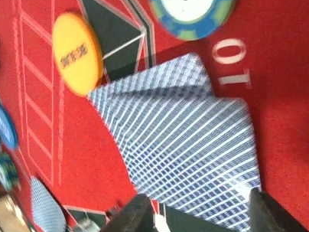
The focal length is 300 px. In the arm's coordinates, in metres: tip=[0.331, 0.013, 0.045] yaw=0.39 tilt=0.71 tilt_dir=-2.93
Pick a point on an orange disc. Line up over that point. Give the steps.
Orange disc: pixel (77, 53)
Spot straight below the gripper: (251, 170)
Gap right in the picture ≈ -0.113 m
Gap up in the picture ≈ 0.035 m
Picture right, in the arm's axes = (cos(yaw), sin(yaw)) = (cos(0.39), sin(0.39)) = (0.925, 0.380)
Picture up, in the arm's axes = (-sin(yaw), cos(yaw)) = (-0.380, 0.925)
Move = gap right * picture right + gap up * picture up = -0.113 * (0.925, 0.380) + 0.035 * (-0.380, 0.925) = (-0.118, -0.011) m
Target = tip + move = (0.331, 0.013) + (-0.118, -0.011) = (0.213, 0.002) m
Length of the move = sqrt((-0.118)^2 + (-0.011)^2) = 0.119 m
Already lined up (within 0.02 m)? 0.119 >= 0.02, so no
